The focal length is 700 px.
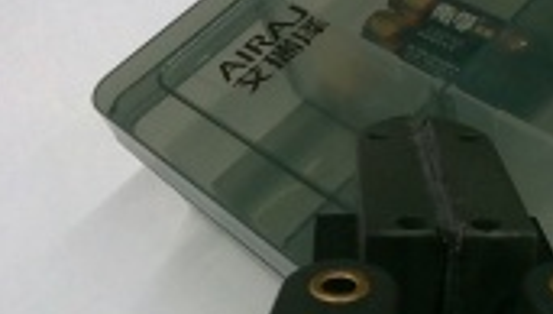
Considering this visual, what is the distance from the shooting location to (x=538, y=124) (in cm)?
17.7

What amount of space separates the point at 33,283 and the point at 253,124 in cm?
9.3

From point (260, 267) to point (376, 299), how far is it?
0.366 feet

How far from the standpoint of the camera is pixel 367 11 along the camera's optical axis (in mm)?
213

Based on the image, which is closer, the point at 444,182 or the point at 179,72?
the point at 444,182

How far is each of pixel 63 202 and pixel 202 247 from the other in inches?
2.15

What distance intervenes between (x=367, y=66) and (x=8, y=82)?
0.166 metres

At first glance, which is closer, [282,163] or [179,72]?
[282,163]

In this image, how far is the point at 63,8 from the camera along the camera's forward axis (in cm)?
29.2

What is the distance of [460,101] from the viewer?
139 millimetres

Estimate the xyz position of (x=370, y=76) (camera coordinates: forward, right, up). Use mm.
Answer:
(154, 21, 18)

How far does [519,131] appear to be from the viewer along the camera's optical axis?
0.131 meters

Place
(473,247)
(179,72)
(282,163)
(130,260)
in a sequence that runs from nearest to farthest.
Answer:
(473,247)
(282,163)
(179,72)
(130,260)

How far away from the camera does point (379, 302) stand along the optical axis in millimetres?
75

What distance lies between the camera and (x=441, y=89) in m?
0.144

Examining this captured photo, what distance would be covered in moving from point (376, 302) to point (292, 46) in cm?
10.1

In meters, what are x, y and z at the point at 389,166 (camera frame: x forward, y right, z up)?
(0.103, 0.017, -0.001)

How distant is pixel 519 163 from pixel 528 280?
60 mm

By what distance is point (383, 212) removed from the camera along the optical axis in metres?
0.090

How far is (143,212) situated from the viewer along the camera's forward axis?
211 mm

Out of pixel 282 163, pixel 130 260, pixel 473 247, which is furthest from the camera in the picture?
pixel 130 260

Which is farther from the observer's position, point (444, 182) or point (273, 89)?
point (273, 89)

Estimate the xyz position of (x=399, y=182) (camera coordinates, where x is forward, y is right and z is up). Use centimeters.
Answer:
(9.8, 1.8, -0.4)
